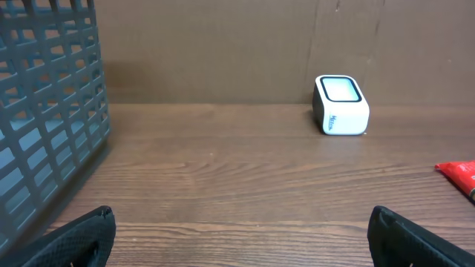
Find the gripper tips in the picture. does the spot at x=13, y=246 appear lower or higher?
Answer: lower
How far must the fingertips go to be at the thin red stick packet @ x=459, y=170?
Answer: 41.6 centimeters
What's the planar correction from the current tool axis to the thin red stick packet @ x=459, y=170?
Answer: right: 32.6 centimeters; down: 13.1 centimeters
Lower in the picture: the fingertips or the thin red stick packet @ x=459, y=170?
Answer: the fingertips
